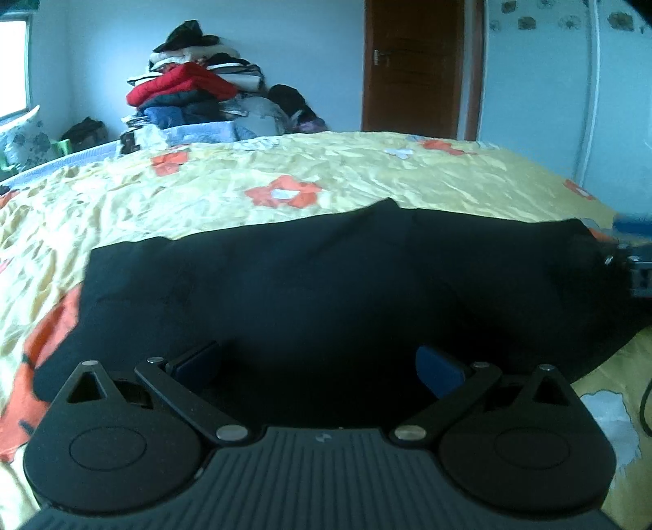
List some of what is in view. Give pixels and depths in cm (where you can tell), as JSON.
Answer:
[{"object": "pillow", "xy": [24, 138]}, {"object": "yellow flowered bedspread", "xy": [285, 188], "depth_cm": 36.9}, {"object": "brown door", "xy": [411, 65], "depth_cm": 197.4}, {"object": "white wardrobe", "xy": [571, 89]}]

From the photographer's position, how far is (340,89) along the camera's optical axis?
2125 millimetres

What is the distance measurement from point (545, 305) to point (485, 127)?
4.822 feet

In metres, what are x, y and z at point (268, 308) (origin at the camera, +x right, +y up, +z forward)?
(-0.033, -0.021, 0.185)

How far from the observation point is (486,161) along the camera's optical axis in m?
0.510

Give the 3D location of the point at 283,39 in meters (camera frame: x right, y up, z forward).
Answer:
(-0.292, 1.820, 1.826)

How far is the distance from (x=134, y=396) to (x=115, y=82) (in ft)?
9.488

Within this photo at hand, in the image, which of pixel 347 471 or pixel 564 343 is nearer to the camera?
pixel 347 471

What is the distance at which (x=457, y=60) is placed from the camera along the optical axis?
1.908 metres

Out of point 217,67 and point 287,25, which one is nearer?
point 217,67

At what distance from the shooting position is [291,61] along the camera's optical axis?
194.6 cm

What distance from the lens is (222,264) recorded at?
0.213m

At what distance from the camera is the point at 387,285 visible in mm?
207

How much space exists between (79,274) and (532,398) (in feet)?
1.085

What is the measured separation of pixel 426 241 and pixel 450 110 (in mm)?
2600

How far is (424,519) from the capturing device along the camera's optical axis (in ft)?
0.121

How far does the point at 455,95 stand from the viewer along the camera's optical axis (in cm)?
207.7

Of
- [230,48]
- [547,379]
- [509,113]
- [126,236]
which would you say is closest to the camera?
[547,379]
